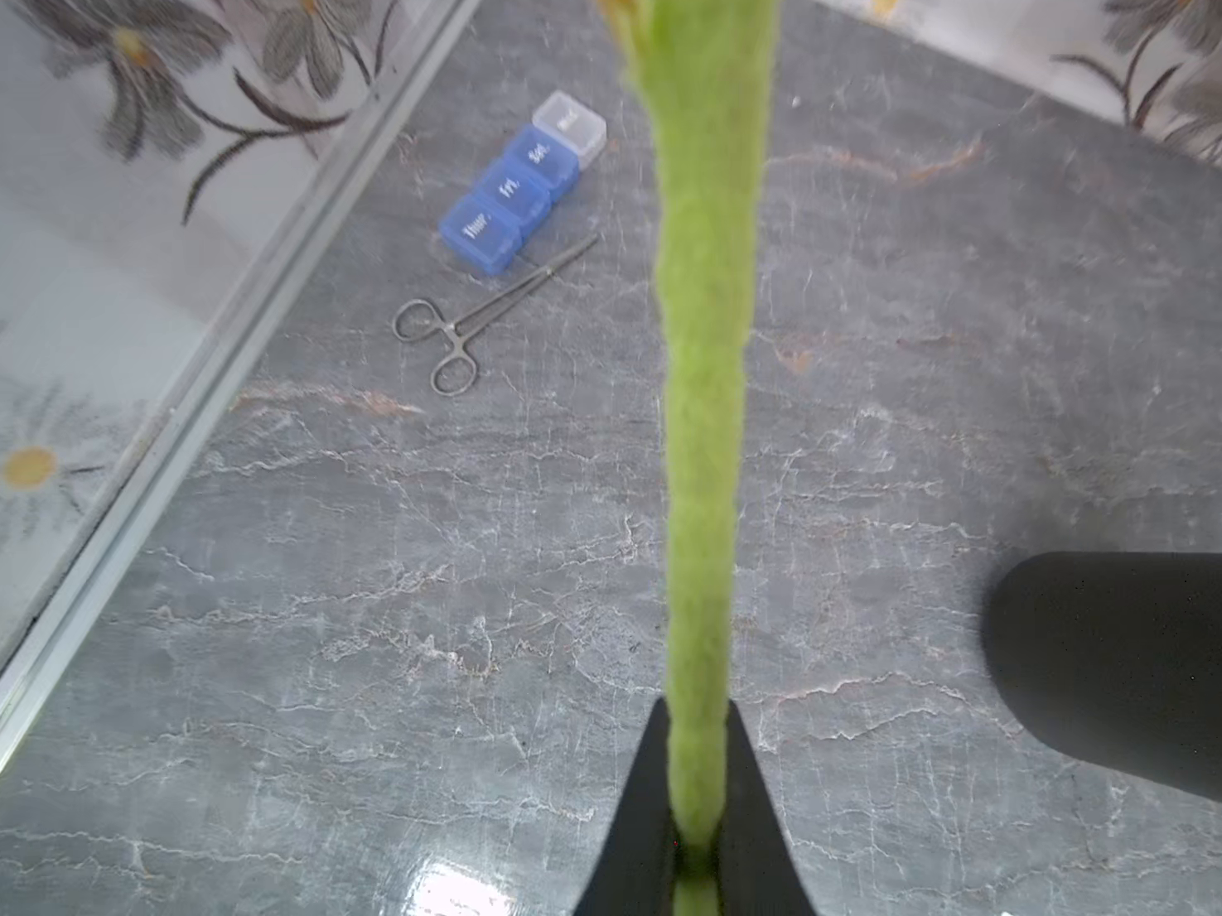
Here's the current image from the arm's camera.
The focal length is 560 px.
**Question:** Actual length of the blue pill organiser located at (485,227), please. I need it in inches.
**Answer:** The object referred to as the blue pill organiser located at (485,227) is roughly 4.6 inches long.

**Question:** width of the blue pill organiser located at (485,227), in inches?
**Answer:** The width across the blue pill organiser located at (485,227) works out to 1.6 inches.

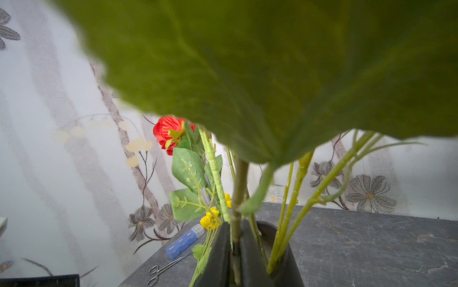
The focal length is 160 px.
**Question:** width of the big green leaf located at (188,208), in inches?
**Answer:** The width across the big green leaf located at (188,208) works out to 1.2 inches.

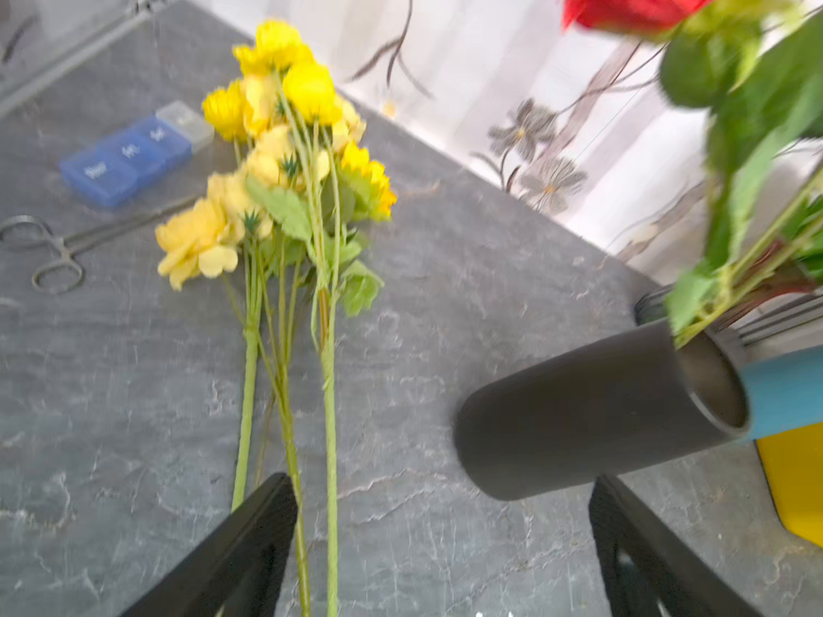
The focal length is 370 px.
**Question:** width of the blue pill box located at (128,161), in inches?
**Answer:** The width across the blue pill box located at (128,161) works out to 1.8 inches.

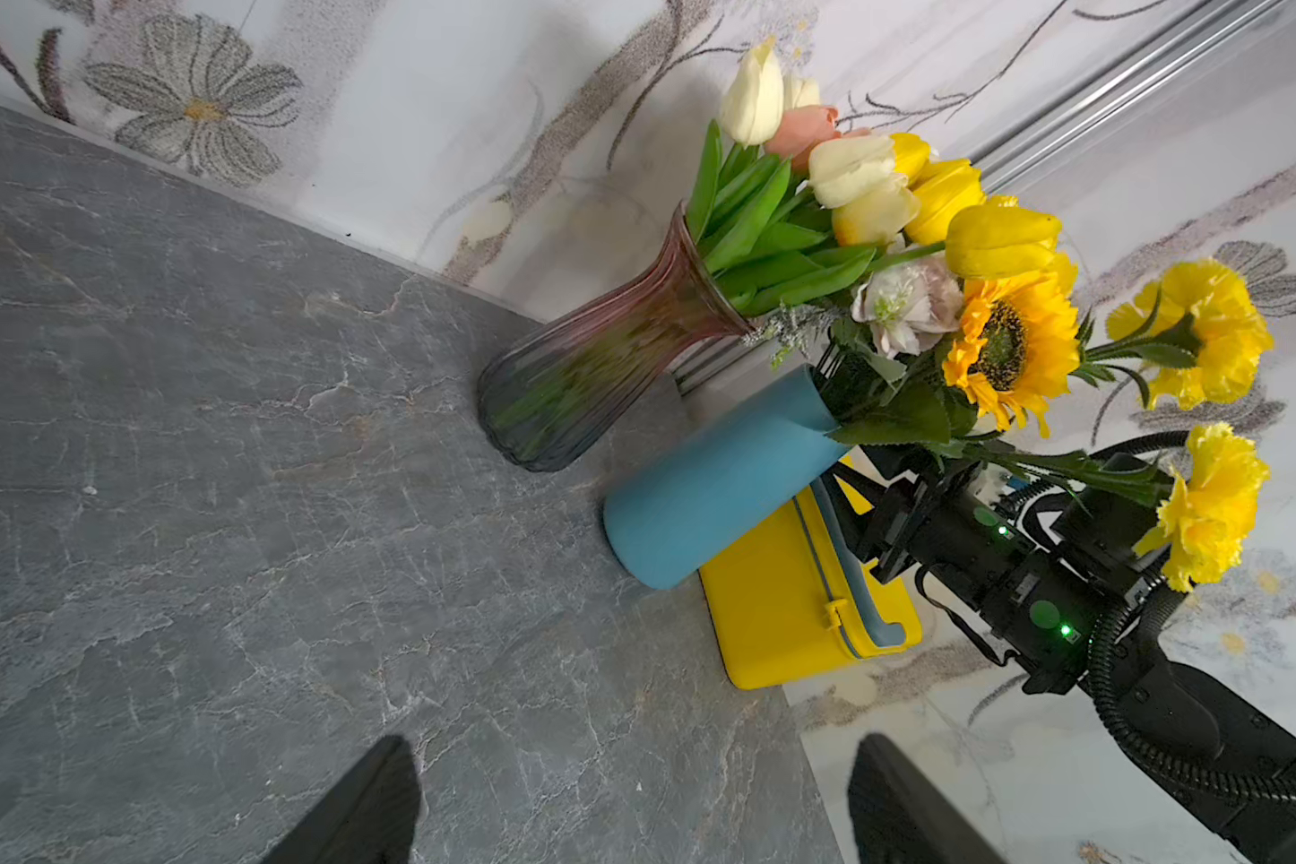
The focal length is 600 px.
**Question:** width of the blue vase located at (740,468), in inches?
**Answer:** The width across the blue vase located at (740,468) works out to 3.2 inches.

